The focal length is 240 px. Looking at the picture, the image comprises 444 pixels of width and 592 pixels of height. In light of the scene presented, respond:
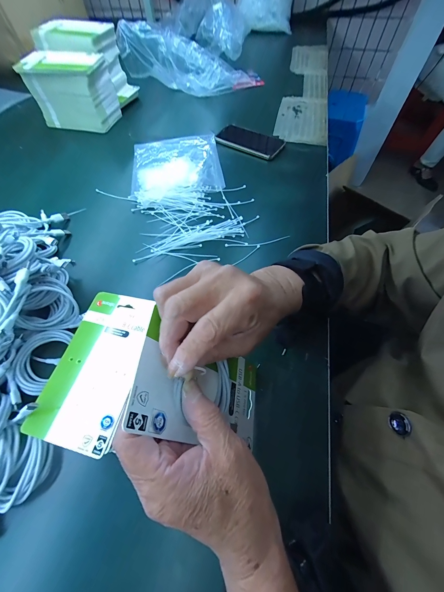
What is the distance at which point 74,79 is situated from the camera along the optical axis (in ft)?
1.80

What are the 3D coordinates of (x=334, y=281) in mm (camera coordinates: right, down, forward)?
(132, -17, 287)

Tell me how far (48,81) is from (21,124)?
166 mm

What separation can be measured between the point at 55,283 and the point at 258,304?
1.043ft

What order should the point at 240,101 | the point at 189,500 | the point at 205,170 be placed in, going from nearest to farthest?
the point at 189,500 → the point at 205,170 → the point at 240,101

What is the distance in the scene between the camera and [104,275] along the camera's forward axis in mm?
427

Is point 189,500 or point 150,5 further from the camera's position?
point 150,5

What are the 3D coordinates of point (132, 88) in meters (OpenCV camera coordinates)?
(-0.257, -0.595, 0.700)

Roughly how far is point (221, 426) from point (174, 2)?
5.275ft

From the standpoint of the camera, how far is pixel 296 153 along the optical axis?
1.851 ft

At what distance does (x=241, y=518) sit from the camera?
162 millimetres

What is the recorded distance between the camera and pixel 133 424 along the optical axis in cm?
16.6

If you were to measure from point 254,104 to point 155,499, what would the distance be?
3.154ft

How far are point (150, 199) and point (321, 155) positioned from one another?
1.293ft

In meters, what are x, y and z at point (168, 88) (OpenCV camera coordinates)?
(-0.157, -0.614, 0.720)

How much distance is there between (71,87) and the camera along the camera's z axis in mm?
564

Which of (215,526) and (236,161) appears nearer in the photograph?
(215,526)

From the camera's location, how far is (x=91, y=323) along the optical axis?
32.4 centimetres

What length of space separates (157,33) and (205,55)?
0.14 m

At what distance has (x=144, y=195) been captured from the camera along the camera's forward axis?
1.584 ft

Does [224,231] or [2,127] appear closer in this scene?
[224,231]

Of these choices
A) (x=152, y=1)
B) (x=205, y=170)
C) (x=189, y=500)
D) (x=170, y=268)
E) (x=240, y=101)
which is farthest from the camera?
(x=152, y=1)

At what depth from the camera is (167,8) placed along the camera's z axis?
1.06 meters
